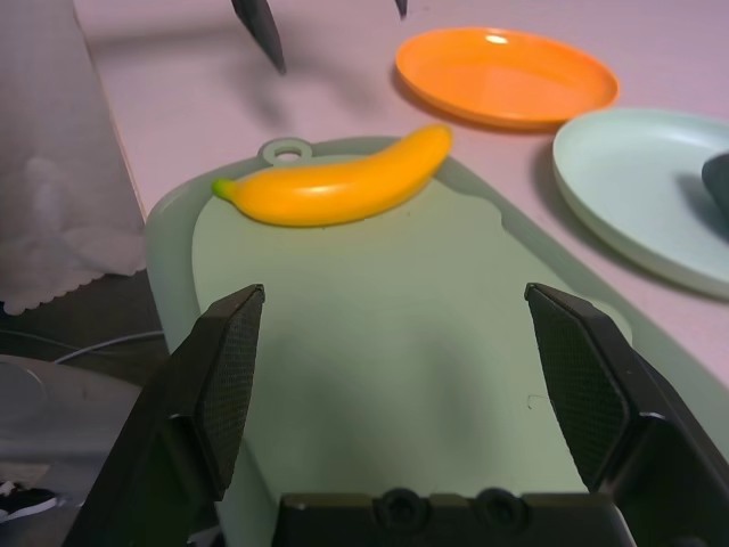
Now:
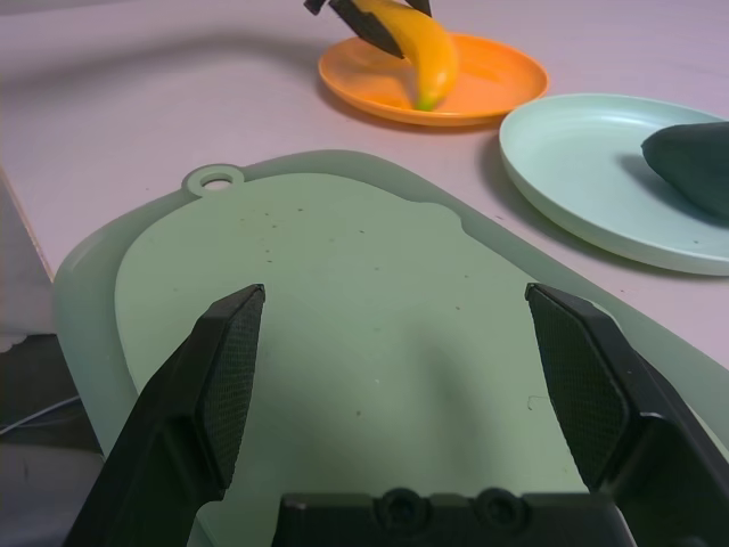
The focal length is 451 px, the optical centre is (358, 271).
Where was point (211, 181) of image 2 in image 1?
[283, 153]
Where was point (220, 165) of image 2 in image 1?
[293, 139]
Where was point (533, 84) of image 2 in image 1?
[602, 95]
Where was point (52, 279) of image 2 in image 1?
[145, 220]
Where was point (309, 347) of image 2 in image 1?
[345, 304]
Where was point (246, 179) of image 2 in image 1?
[314, 154]
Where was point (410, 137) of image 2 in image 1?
[470, 133]
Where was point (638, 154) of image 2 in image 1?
[697, 175]
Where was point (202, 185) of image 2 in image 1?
[275, 155]
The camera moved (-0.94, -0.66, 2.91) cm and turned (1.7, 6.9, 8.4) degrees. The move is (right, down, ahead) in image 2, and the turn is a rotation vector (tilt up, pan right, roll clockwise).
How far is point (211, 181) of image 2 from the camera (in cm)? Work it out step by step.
Same point in image 1: (283, 153)
Lens distortion: small
Without the rotation = (283, 153) rotated by (-1.7, -6.9, -8.4) degrees = (211, 180)
Shift in y = 180 - 181 = -1 px, too small to triangulate
Depth by eye ≈ 28.7 cm
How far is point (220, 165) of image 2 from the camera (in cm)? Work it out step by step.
Same point in image 1: (293, 139)
Lens distortion: small
Without the rotation = (293, 139) rotated by (-1.7, -6.9, -8.4) degrees = (219, 165)
Shift in x = 219 - 220 = -1 px, too small to triangulate
Depth by eye ≈ 29.5 cm
